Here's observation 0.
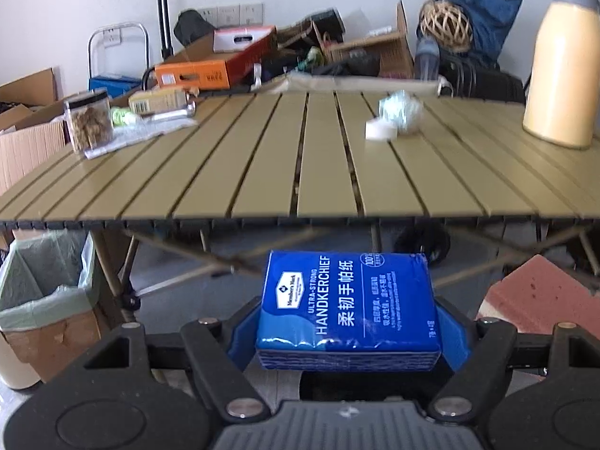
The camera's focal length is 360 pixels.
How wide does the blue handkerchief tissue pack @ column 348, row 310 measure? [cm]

6.4

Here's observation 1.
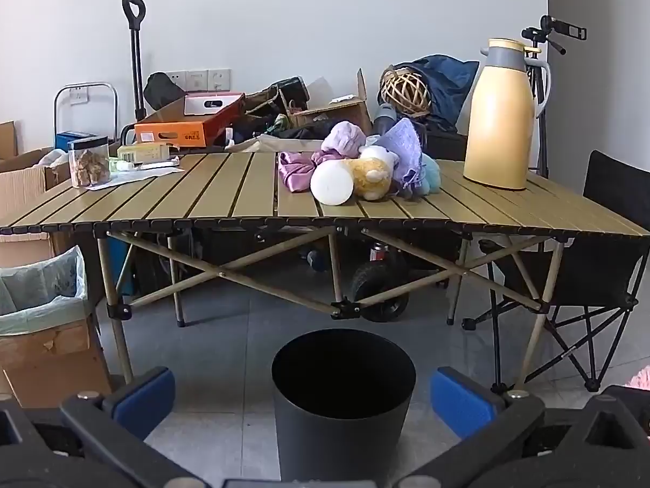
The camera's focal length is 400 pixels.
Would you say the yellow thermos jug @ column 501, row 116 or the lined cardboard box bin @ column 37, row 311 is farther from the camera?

yellow thermos jug

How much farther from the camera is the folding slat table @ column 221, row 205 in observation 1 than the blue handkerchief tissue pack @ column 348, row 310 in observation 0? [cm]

43.4

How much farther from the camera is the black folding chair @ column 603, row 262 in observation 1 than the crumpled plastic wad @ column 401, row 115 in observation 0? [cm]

34.0

